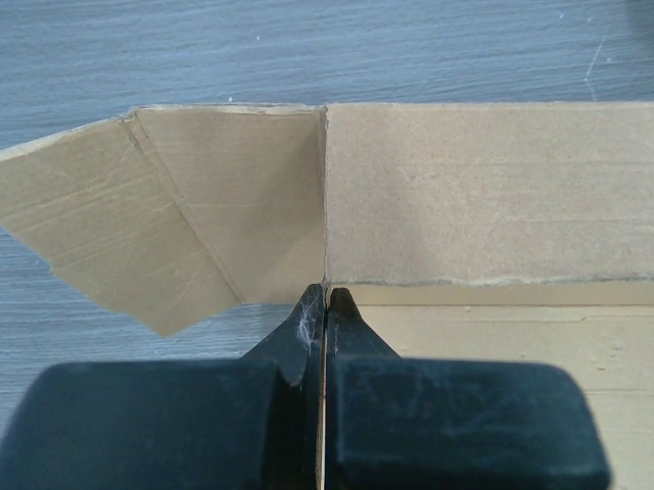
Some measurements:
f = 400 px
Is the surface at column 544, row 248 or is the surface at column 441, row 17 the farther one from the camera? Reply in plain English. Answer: The surface at column 441, row 17 is more distant.
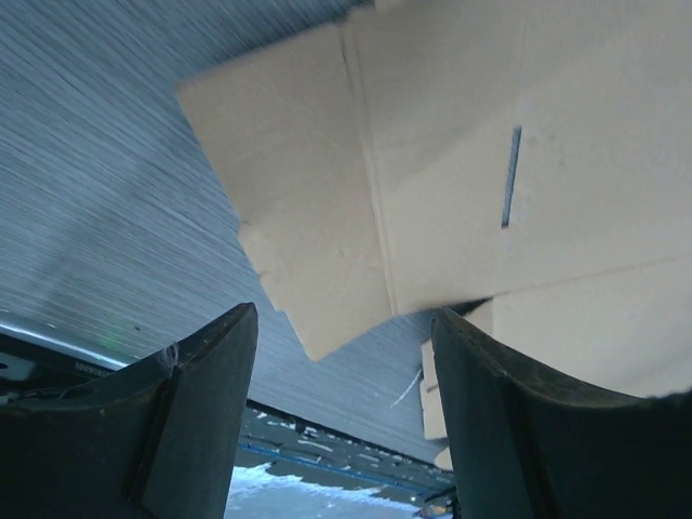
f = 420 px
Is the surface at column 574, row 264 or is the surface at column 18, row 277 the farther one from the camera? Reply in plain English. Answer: The surface at column 574, row 264 is more distant.
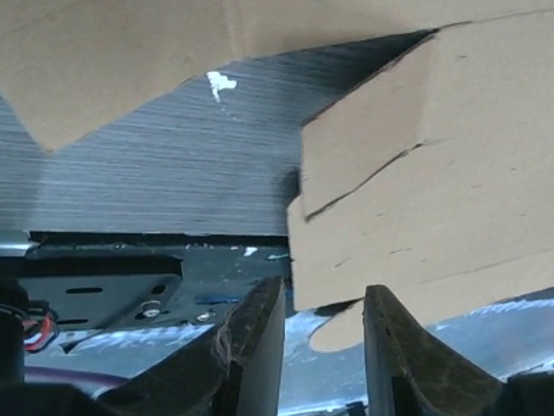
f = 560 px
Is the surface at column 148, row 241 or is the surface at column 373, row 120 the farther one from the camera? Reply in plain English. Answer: The surface at column 148, row 241 is more distant.
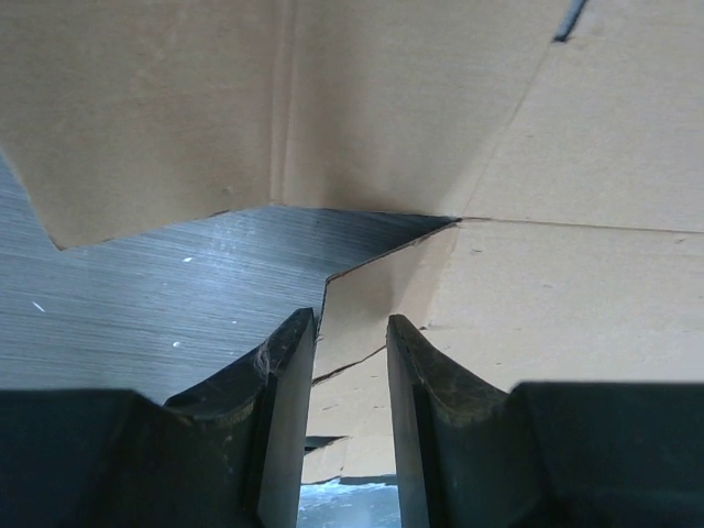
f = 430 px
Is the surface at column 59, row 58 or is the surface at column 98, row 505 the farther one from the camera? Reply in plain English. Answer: The surface at column 59, row 58 is more distant.
